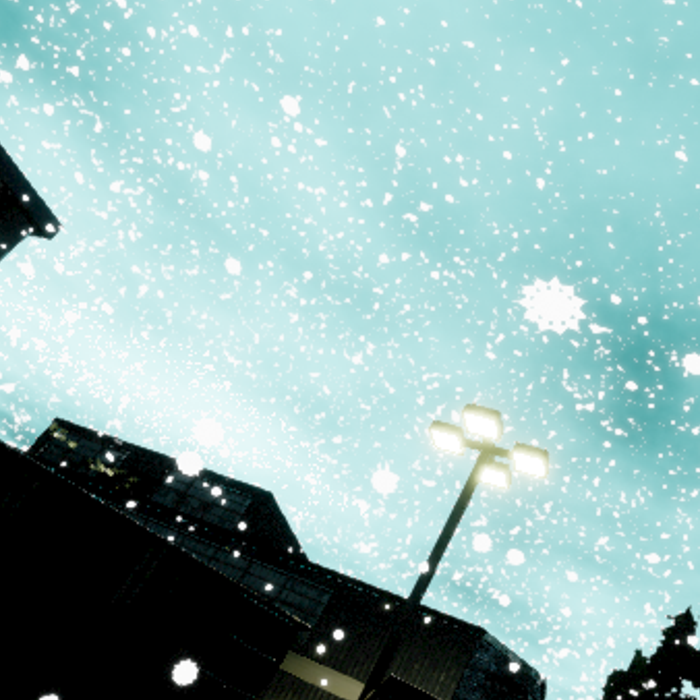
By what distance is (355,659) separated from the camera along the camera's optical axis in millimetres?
15082

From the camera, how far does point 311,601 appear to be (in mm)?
16650

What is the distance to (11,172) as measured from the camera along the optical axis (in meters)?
26.3

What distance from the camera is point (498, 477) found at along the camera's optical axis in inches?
519

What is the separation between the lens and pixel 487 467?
13112mm

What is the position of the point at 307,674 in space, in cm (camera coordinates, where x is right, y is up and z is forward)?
(-101, -780, 1519)

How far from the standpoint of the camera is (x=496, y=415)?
11.8 metres

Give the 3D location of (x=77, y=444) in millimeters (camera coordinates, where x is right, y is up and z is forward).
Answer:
(-10512, -3944, 27667)

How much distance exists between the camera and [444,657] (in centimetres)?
1446

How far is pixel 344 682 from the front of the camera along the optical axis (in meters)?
14.8

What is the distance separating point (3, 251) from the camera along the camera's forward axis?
88.3 feet
